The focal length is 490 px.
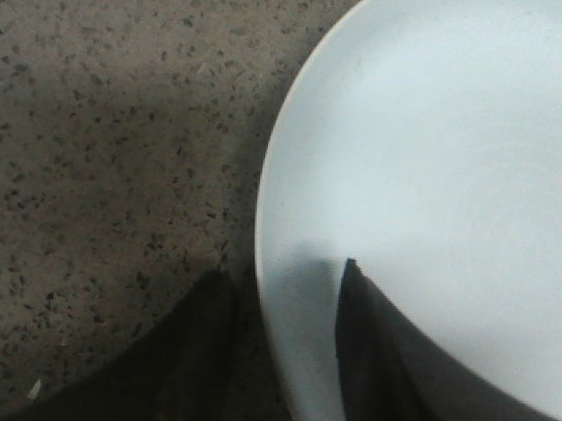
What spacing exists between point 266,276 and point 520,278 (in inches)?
3.29

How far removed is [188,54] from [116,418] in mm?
111

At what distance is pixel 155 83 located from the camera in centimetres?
14.4

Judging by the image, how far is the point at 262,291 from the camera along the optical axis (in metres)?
0.127

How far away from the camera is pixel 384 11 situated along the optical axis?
14.2cm

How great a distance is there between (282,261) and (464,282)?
59 millimetres

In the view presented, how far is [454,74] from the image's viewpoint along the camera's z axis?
6.25 inches

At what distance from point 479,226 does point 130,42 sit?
12.0 centimetres

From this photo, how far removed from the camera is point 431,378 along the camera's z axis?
0.077 m

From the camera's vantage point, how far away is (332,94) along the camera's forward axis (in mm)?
142

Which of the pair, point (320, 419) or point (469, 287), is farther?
point (469, 287)

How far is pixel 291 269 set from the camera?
13.4cm

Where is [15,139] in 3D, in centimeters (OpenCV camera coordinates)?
(-7.0, -1.9, 13.2)

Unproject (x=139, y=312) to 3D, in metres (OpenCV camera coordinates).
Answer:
(-0.037, 0.027, 0.130)

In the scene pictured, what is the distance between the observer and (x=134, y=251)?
13.3cm

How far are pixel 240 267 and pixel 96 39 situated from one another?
78 mm

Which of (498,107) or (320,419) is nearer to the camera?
(320,419)

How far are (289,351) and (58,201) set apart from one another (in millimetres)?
72

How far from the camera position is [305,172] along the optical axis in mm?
139

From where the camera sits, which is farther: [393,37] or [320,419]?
[393,37]

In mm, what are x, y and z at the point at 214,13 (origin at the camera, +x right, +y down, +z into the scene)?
(-21, -61, 152)
